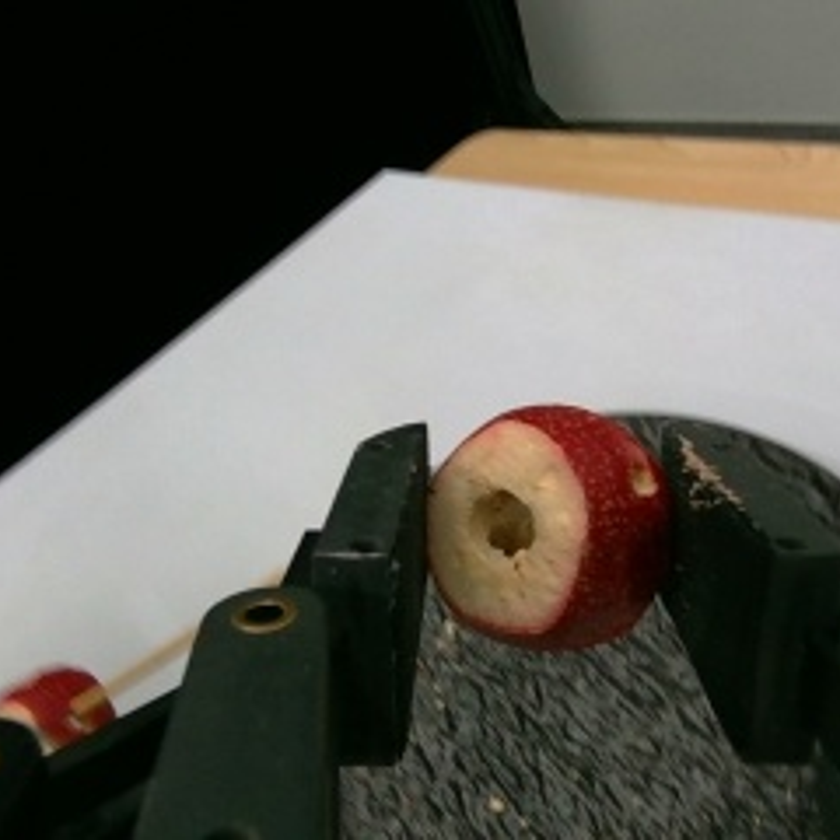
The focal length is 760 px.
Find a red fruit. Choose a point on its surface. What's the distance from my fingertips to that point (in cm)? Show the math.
Where the fingertips would meet: at (545, 463), depth ≈ 11.2 cm
Red fruit: at (551, 505), depth ≈ 8.5 cm
Forward = object depth − fingertip depth = 8.5 − 11.2 = -2.7 cm
Right of the fingertips ≈ -0.1 cm
Down from the fingertips ≈ 0.3 cm
Total distance = √(forward² + right² + down²) = √((-2.7)² + (-0.1)² + 0.3²) = 2.7 cm
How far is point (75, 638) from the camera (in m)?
0.350
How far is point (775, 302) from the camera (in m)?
0.327
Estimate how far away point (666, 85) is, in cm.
141.7
